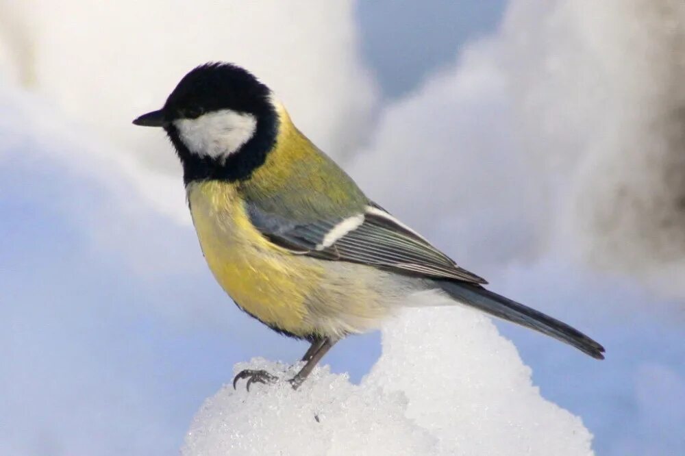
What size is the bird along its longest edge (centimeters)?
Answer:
13 cm
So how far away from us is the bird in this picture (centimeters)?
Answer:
32 cm
